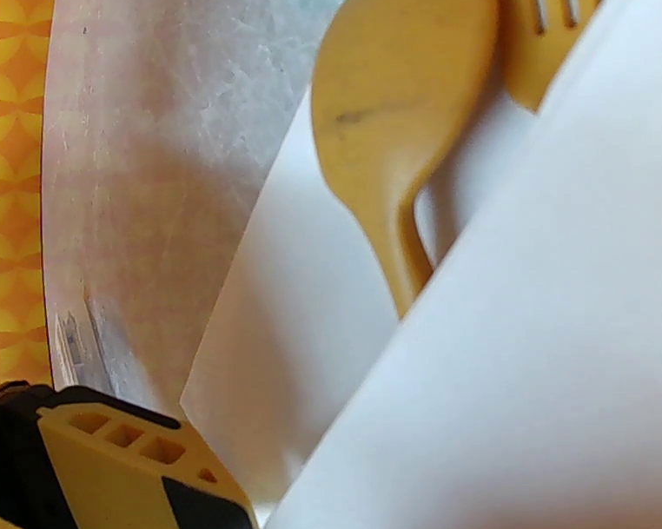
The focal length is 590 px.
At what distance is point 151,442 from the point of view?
13.3cm

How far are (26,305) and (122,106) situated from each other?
37.1cm

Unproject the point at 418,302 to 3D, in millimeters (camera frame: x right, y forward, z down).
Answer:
(11, 74, 5)

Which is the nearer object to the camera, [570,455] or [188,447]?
[570,455]

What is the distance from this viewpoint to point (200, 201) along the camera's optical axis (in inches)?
6.35

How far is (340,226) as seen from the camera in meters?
0.11

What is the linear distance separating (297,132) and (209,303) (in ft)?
0.21

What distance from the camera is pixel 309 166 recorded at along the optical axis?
11.6 cm

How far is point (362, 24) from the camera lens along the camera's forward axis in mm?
77

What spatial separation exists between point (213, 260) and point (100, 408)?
51 millimetres

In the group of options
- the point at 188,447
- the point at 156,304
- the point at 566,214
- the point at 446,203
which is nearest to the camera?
the point at 566,214

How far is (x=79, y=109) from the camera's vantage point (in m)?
0.30

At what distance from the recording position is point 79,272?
12.73 inches

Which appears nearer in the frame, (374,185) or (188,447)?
(374,185)

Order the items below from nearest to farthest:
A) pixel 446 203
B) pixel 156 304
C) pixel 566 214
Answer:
1. pixel 566 214
2. pixel 446 203
3. pixel 156 304

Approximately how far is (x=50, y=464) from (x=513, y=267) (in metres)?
0.12

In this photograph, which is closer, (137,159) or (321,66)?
(321,66)

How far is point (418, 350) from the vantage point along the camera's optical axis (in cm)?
7.5

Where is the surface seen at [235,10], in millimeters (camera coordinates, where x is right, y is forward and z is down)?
(-25, 138, -66)

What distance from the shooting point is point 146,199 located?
0.20m

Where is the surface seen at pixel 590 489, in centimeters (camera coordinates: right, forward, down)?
(3.0, 5.9, 2.5)

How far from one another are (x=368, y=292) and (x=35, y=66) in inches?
19.58

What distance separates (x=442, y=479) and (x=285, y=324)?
2.37 inches
